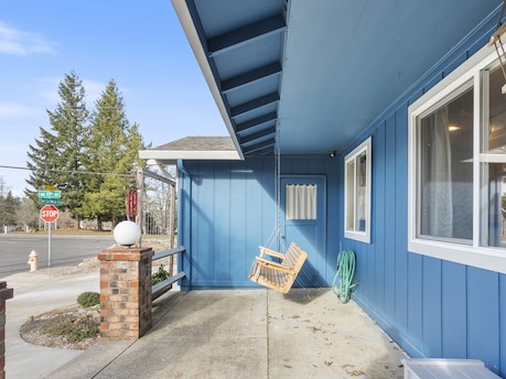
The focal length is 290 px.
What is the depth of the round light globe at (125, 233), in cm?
321.1
